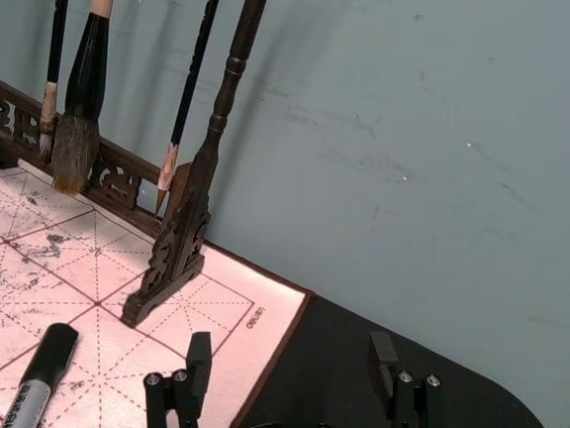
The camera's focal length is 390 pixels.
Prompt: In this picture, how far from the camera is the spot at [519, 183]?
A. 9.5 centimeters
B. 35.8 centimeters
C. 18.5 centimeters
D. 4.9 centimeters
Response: B.

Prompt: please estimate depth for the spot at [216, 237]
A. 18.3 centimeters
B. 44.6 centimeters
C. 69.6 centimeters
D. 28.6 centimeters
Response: B.

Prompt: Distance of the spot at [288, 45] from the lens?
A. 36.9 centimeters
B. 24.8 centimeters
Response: A.

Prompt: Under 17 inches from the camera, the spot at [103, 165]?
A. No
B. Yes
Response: B.

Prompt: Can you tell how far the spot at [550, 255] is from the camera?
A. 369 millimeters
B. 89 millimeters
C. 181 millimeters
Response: A.

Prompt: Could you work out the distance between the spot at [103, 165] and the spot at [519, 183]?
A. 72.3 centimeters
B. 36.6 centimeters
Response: B.

